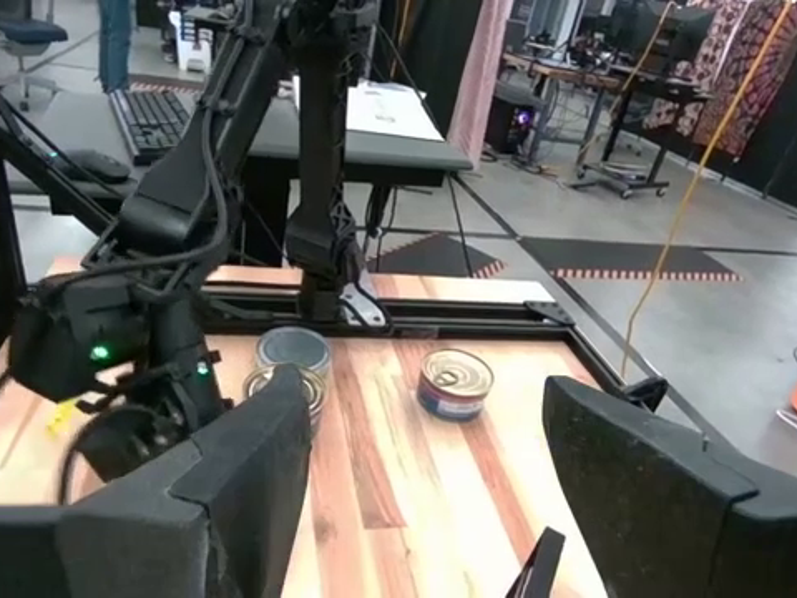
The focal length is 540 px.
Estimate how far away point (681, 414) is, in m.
2.178
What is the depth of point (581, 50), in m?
4.822
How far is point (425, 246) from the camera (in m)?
3.163
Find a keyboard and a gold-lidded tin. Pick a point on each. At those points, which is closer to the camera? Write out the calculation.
Keyboard: pixel (150, 110), depth ≈ 111.2 cm
Gold-lidded tin: pixel (455, 379), depth ≈ 61.3 cm
Depths: 61.3 < 111.2
Closer to the camera: gold-lidded tin
